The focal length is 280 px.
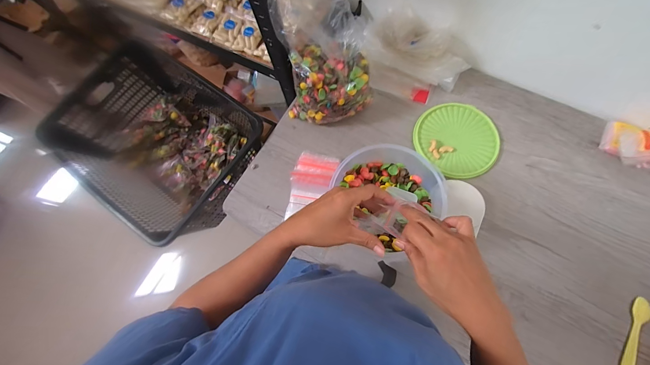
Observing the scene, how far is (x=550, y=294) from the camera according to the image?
0.590 m

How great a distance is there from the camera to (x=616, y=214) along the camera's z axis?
24.97 inches

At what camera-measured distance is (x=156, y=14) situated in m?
0.740

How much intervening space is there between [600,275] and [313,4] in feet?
2.984

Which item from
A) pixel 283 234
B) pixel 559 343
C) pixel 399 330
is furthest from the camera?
pixel 559 343

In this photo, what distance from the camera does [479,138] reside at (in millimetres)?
701

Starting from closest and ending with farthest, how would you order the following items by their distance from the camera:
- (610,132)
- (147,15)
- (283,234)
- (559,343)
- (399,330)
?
(399,330)
(283,234)
(559,343)
(610,132)
(147,15)

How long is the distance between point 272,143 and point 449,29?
54.9cm

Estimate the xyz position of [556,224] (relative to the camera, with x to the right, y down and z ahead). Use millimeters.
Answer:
(535, 97, 638)

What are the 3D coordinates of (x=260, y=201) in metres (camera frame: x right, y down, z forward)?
(-0.162, 0.047, 0.694)

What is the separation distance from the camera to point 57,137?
2.808 ft

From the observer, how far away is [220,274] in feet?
1.206

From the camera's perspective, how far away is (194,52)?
1083mm

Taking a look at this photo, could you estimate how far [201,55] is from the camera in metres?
1.104

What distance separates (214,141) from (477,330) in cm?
88.4

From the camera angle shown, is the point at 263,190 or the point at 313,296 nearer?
the point at 313,296

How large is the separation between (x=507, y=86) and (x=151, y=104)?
1.135 metres

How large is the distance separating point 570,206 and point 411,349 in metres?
0.652

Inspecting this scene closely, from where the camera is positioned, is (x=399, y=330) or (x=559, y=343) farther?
(x=559, y=343)

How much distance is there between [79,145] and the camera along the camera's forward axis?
0.888 metres

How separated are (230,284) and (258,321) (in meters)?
0.125

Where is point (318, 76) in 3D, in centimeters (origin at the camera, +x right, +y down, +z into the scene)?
(-1.4, -23.9, 62.2)

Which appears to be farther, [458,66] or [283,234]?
[458,66]
